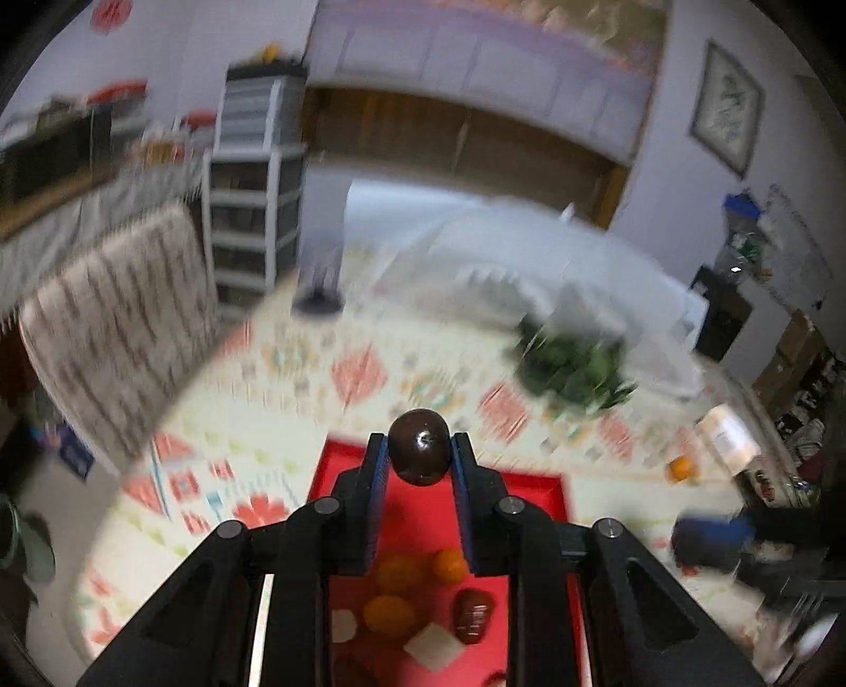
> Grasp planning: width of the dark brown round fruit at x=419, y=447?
Approx. 2.2 cm
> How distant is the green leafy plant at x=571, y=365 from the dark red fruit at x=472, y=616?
Approx. 32.9 cm
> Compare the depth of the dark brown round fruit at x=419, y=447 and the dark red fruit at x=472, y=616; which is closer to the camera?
The dark brown round fruit
